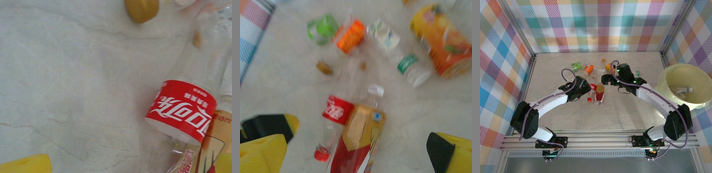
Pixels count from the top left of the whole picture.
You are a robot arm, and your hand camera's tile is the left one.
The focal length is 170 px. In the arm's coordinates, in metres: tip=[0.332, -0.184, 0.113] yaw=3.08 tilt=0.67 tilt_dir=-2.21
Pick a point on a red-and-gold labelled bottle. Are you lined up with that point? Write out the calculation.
Red-and-gold labelled bottle: at (228, 137)
Spot straight below the gripper: (98, 140)
Offset right in the image ~ 0.119 m
Offset up in the image ~ 0.003 m
Image right, in the arm's axes = (cos(yaw), sin(yaw)) = (cos(3.08), sin(3.08)) = (-0.998, 0.062)
Image up, in the arm's axes = (-sin(yaw), cos(yaw)) = (-0.062, -0.998)
Move = offset right * image right + offset up * image up = 0.119 * (-0.998, 0.062) + 0.003 * (-0.062, -0.998) = (-0.119, 0.004) m
New position = tip + move = (0.332, -0.184) + (-0.119, 0.004) = (0.213, -0.180) m
Distance to move = sqrt((-0.119)**2 + 0.004**2) = 0.119 m
Lined up (within 0.02 m)? 0.119 >= 0.02, so no
